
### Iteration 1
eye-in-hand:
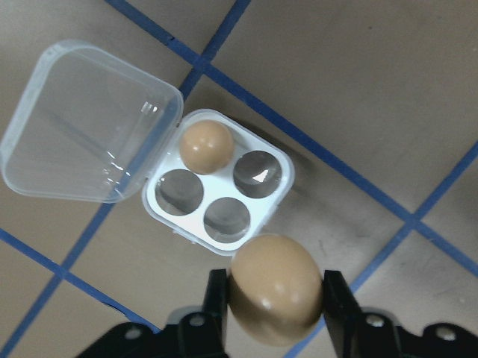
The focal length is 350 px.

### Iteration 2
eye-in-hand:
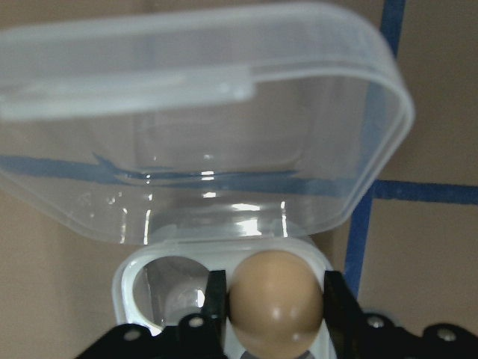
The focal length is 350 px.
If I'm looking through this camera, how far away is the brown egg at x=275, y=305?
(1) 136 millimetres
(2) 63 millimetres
1
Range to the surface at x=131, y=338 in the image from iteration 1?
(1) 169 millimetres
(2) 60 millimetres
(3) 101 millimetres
3
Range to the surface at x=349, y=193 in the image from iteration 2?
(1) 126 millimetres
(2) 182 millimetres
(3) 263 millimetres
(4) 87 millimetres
2
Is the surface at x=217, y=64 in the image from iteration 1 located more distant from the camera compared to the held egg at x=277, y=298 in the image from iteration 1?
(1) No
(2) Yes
2
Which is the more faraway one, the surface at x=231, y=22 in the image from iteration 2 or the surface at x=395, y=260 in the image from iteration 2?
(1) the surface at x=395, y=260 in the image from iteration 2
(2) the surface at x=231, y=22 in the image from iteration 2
1
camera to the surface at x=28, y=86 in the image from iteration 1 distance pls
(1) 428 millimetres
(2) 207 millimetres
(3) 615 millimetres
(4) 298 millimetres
4
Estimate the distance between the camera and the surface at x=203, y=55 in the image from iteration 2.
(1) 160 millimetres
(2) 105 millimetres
1
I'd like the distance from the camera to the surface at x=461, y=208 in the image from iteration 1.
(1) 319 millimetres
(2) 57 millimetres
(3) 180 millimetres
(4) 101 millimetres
1
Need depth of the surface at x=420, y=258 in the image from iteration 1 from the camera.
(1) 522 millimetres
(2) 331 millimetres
2
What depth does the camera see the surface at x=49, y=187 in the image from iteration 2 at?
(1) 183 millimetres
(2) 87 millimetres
1
